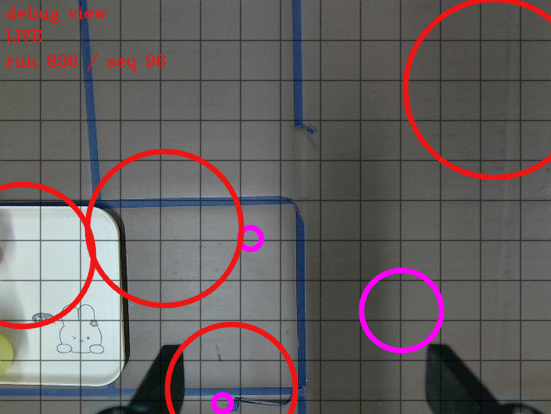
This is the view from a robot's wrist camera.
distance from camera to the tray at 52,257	48.1 centimeters
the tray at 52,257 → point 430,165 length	46.2 centimeters
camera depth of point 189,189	47.0 centimeters
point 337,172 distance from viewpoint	46.5 centimeters
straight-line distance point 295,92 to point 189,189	16.6 centimeters
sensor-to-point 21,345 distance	49.5 centimeters
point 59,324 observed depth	49.1 centimeters
